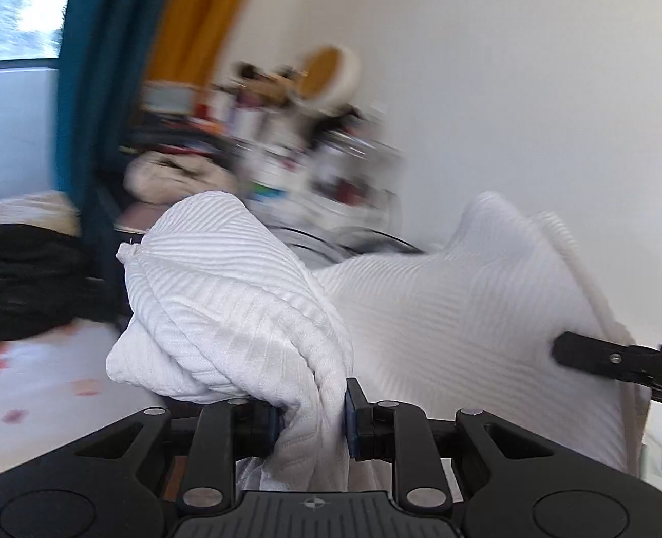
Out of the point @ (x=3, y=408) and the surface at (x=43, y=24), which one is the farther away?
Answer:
the surface at (x=43, y=24)
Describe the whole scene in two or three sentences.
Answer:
A black gripper holds a bunched-up piece of white ribbed fabric in the foreground, and another black gripper-like part touches the fabric at the right. Behind it is a blurry, cluttered surface with containers and other items against a white wall. Blue and orange curtains hang near a window at the left.
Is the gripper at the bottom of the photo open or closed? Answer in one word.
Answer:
Closed
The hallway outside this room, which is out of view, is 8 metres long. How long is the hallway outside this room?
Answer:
8 metres
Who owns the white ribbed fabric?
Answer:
Can't tell from the photo.
